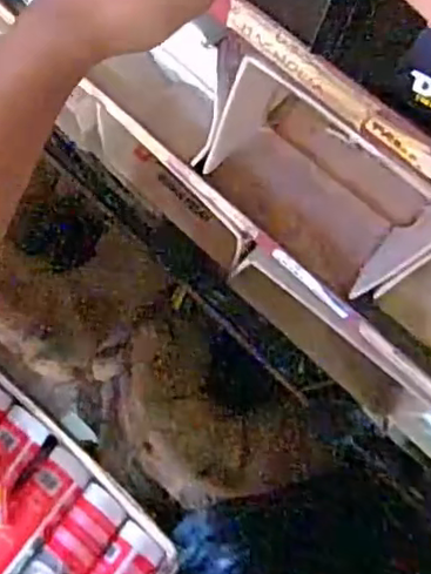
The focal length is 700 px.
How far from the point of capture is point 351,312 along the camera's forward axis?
2.310 ft

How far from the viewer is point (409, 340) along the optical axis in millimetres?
696

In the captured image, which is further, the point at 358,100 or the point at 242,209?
the point at 242,209

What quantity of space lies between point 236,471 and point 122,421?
215 millimetres

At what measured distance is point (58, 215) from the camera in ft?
3.64

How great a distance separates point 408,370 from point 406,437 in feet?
0.81

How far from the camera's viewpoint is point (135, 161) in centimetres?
87.9

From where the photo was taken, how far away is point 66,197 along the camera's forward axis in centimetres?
109.6

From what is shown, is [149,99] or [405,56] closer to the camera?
[405,56]

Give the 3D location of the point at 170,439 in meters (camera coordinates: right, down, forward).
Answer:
(-0.077, 0.240, 1.208)

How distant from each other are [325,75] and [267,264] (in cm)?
34.9

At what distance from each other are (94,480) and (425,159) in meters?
0.48

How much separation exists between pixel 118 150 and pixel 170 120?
17.9 centimetres

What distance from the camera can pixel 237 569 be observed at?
3.892ft

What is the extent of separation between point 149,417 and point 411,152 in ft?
2.87

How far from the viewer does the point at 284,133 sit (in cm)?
72.2

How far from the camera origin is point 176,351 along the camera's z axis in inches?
45.35

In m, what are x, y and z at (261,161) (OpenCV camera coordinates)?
(0.046, -0.127, 0.706)

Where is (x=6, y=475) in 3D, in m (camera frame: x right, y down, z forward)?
(-0.211, 0.187, 0.729)

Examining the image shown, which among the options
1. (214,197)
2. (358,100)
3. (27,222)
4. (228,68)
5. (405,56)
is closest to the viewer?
(405,56)

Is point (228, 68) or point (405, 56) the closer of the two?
point (405, 56)

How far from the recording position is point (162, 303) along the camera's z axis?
113.2cm

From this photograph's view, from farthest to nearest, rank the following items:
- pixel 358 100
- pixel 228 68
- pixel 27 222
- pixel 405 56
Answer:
pixel 27 222 > pixel 228 68 > pixel 358 100 > pixel 405 56
